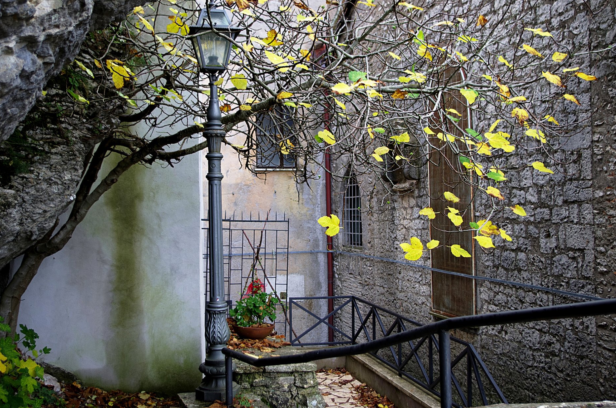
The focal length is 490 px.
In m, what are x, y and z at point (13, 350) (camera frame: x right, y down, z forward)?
(-2.06, 1.02, 3.40)

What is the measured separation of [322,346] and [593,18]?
6.24 m

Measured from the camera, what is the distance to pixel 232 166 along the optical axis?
10628mm

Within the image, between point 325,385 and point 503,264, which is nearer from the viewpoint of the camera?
point 503,264

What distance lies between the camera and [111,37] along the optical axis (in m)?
4.45

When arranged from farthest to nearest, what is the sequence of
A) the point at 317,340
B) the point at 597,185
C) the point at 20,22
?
the point at 317,340, the point at 597,185, the point at 20,22

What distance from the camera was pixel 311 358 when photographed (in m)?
2.58

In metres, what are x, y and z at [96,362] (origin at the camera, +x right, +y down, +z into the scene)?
(-2.08, 1.56, 4.77)

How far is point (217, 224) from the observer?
12.6 feet

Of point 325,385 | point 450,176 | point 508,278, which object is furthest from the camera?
point 325,385

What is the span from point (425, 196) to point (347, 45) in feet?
11.1

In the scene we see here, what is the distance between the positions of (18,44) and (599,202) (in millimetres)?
4513

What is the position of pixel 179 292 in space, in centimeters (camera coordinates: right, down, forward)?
(-132, 91, 499)

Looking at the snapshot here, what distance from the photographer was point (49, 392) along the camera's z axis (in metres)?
4.00

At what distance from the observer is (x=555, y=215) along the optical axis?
16.0 feet

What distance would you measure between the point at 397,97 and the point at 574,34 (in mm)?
2221

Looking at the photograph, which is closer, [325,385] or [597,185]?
[597,185]

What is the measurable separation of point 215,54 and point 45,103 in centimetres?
133

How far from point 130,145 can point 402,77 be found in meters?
2.47

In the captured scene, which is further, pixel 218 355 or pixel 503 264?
pixel 503 264

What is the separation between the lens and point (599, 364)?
4.26 meters

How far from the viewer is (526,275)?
5.24m

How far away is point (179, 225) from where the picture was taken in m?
5.04
